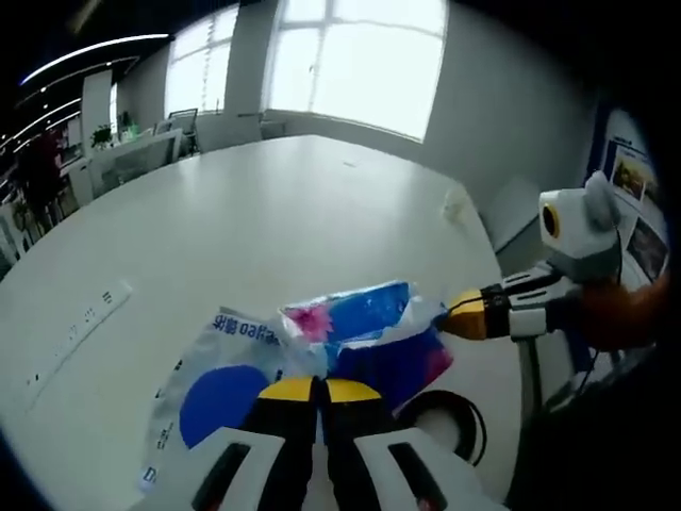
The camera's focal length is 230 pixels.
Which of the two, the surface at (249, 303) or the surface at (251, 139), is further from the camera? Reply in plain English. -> The more distant is the surface at (251, 139).
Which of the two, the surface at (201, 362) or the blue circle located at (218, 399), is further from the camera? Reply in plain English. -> The more distant is the surface at (201, 362).
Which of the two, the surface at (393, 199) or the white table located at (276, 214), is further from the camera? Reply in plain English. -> The more distant is the surface at (393, 199).
